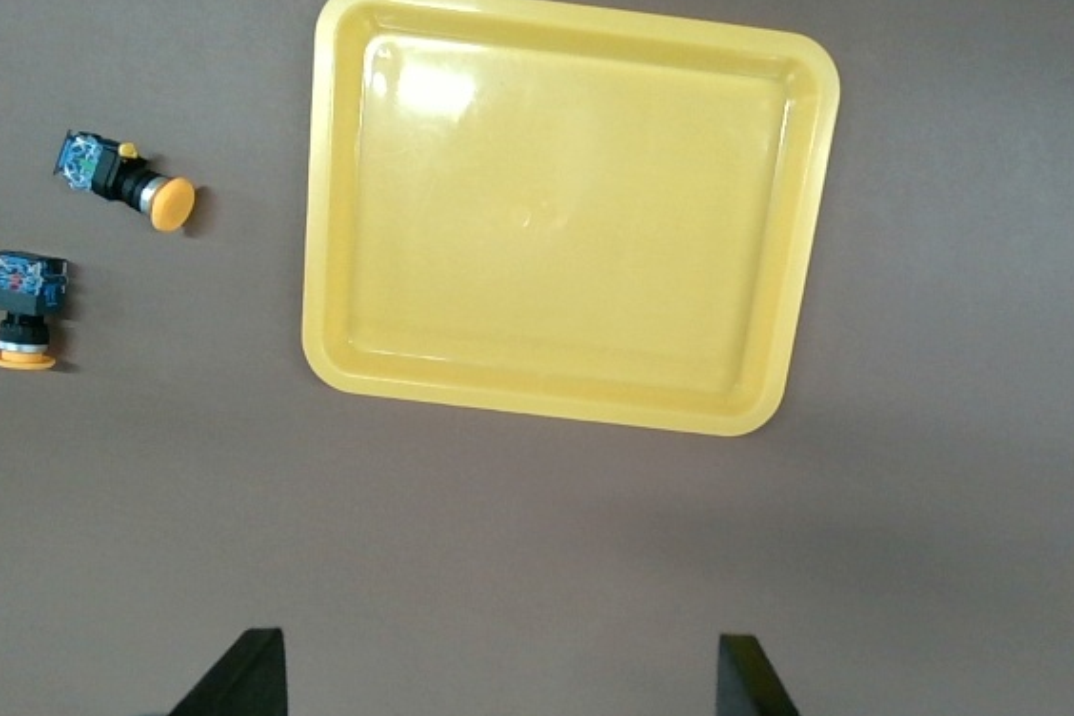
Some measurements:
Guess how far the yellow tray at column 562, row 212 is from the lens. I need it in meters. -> The depth is 0.509 meters.
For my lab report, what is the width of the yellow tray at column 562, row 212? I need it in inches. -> About 13.1 inches, judging by the image.
